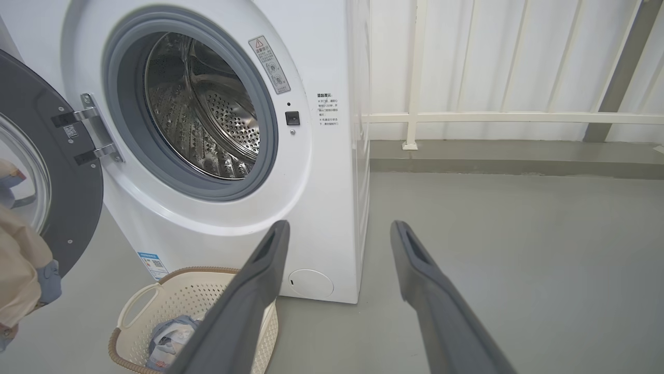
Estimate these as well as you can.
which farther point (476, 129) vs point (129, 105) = point (476, 129)
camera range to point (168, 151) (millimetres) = 535
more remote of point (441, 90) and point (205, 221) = point (441, 90)
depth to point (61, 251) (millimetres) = 427
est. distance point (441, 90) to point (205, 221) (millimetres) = 1013
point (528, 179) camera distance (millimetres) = 1012
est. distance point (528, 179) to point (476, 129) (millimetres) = 316
